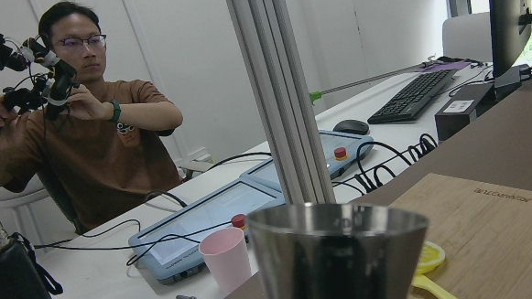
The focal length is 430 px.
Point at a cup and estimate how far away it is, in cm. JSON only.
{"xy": [339, 262], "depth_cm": 13.7}
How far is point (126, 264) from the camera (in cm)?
85.2
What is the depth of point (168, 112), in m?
1.347
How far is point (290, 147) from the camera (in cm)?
52.8
